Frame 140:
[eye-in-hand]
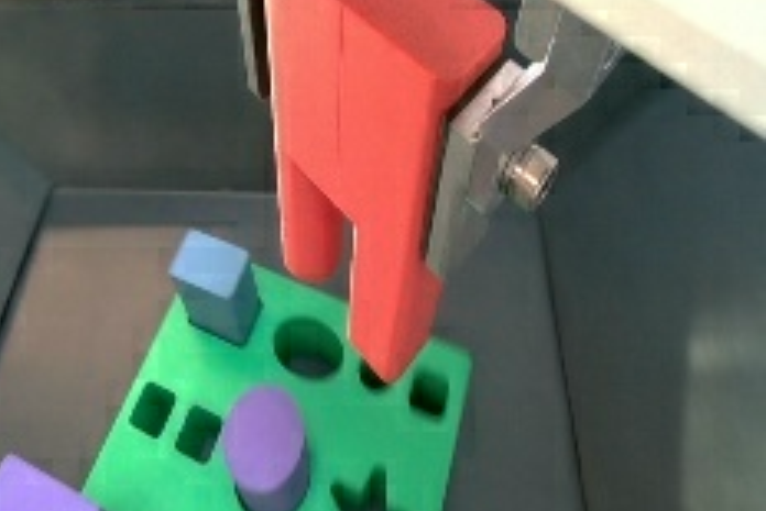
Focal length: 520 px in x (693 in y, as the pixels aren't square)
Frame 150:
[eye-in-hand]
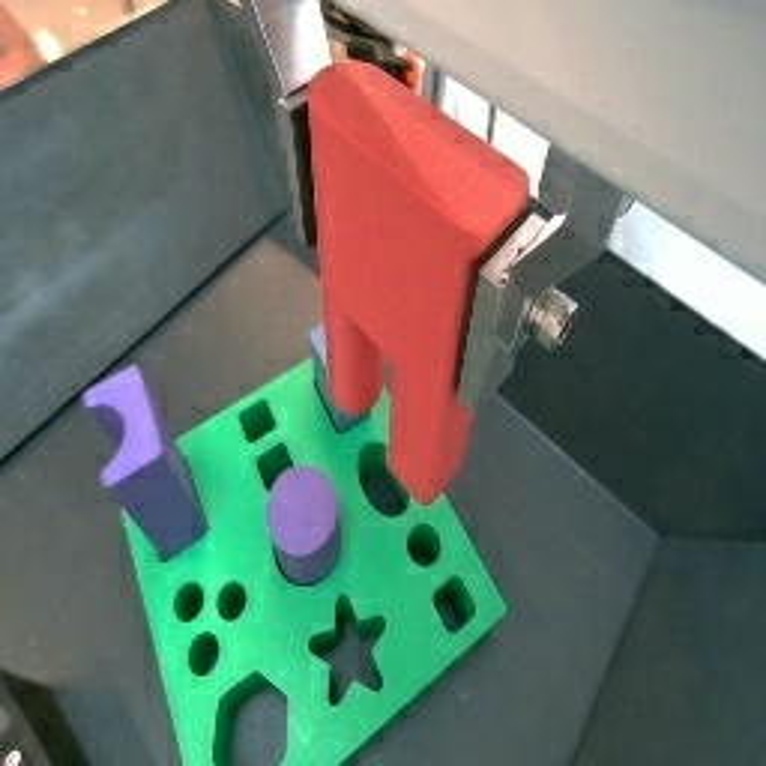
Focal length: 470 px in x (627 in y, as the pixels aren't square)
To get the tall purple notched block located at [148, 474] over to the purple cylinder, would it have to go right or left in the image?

Right.

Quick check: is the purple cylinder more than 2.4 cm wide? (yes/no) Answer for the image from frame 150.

Yes.

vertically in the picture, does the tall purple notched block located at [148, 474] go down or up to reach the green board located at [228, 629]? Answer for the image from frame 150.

Down.

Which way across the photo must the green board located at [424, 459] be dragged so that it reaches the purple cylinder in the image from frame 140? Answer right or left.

Left.

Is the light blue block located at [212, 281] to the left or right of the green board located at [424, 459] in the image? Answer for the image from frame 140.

Left.

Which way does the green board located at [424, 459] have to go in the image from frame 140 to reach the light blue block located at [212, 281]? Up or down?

Up.

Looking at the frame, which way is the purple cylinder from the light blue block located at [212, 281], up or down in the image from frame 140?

Down.

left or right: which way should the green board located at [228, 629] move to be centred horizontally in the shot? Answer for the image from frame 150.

Right.

